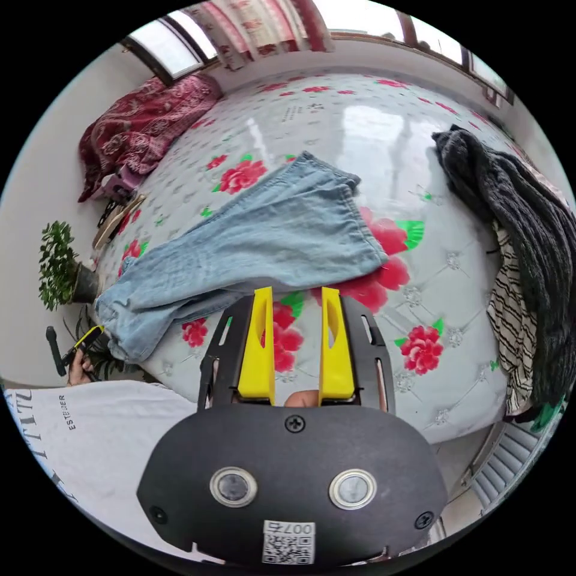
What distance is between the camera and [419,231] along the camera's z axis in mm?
234

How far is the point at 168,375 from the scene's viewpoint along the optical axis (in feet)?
0.999

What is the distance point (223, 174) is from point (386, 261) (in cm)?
48.6

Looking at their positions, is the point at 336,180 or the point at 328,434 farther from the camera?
the point at 336,180

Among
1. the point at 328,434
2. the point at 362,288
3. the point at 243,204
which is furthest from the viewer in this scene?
the point at 243,204

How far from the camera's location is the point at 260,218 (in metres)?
0.299

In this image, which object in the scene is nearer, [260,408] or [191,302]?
[260,408]

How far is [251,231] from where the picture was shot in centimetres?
29.5

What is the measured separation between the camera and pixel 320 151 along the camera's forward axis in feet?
1.072

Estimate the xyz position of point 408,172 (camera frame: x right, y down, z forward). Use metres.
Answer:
(0.267, -0.271, 0.258)

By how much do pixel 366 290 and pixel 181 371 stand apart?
0.394 meters

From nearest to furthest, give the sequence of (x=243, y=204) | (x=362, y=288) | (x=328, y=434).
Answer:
(x=328, y=434), (x=362, y=288), (x=243, y=204)

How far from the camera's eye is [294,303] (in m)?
0.266

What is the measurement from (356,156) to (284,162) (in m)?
0.175

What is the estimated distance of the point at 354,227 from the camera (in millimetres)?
257

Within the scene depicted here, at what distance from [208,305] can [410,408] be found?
0.392 metres

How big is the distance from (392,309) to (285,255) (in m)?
0.187

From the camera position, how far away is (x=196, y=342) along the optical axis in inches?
11.77

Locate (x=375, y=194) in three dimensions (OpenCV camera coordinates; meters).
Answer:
(0.169, -0.195, 0.269)

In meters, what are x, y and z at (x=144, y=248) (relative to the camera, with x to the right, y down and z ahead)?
(-0.499, -0.159, 0.440)

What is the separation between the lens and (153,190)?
535 millimetres

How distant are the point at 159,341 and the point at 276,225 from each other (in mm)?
377

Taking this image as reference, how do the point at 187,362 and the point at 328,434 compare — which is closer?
the point at 328,434
